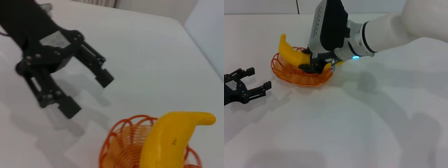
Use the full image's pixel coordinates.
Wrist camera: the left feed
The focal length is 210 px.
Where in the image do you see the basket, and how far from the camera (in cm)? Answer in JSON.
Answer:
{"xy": [118, 146], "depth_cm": 25.1}

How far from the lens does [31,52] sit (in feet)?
0.647

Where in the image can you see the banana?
(171,143)

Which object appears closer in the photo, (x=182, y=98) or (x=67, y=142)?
(x=67, y=142)

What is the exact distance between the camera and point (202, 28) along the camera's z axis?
53.7cm

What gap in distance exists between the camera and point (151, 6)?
1099 millimetres

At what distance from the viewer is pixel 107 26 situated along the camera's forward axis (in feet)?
1.584

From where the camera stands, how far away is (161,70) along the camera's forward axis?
1.387 ft

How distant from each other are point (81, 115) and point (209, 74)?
30.6cm

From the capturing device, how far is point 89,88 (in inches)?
13.21

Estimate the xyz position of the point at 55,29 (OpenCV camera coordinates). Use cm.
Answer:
(-5.9, -5.6, 21.5)

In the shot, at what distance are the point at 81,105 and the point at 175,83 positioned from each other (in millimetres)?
192

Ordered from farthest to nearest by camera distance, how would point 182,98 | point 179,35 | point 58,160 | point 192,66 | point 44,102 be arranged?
1. point 179,35
2. point 192,66
3. point 182,98
4. point 58,160
5. point 44,102

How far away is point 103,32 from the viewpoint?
1.504 feet

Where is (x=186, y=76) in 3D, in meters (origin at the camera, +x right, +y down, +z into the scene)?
(0.147, -0.016, 0.432)

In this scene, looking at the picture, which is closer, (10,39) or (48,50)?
(48,50)

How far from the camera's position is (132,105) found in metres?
0.336

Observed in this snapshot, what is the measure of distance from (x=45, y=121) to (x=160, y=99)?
0.191 meters

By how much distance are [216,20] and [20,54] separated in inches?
16.83
